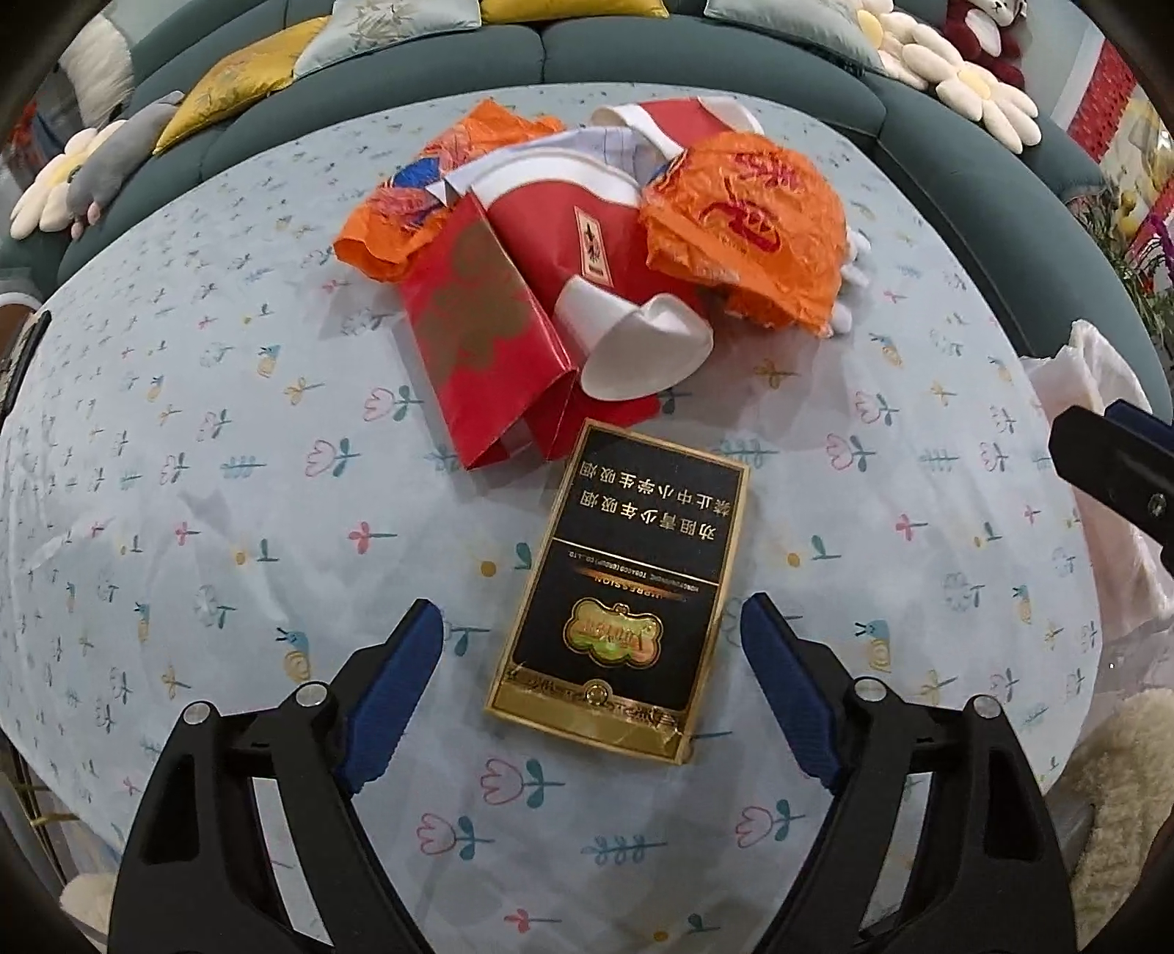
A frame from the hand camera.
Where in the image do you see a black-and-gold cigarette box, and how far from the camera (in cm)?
(624,586), 11.9cm

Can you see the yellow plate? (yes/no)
no

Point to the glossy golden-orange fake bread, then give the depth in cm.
not visible

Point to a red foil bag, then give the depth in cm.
(483,337), 12.7cm

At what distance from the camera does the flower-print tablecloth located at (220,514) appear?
approximately 13.5cm

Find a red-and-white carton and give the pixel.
(587,243)

